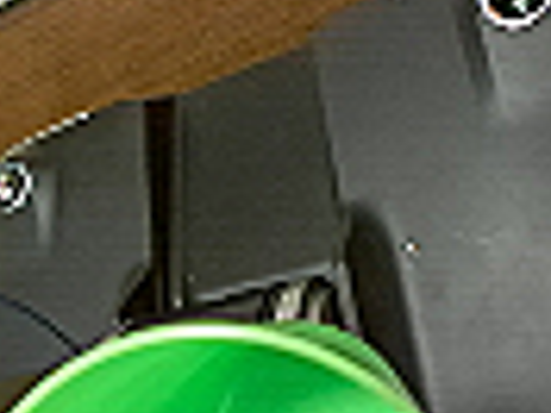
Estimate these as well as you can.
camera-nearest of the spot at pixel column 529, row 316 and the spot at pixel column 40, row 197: The spot at pixel column 529, row 316
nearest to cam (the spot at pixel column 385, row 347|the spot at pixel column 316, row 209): The spot at pixel column 385, row 347
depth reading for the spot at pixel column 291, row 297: 38.3 cm
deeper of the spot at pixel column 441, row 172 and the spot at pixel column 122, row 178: The spot at pixel column 122, row 178
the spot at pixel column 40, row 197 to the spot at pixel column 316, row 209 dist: 31.4 cm
